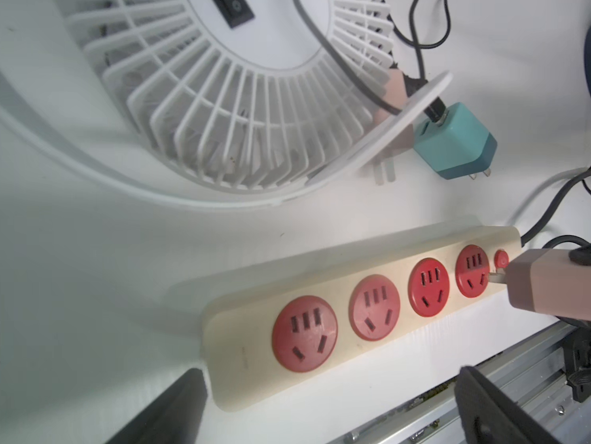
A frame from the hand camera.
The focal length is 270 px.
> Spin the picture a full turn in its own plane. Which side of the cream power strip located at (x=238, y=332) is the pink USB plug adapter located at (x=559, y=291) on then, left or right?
Right.
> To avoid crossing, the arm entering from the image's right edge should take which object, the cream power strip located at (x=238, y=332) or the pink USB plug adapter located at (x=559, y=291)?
The pink USB plug adapter.
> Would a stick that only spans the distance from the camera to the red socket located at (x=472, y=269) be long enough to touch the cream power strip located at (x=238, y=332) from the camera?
Yes.
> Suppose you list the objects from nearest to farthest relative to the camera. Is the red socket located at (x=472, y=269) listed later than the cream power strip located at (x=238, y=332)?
Yes.
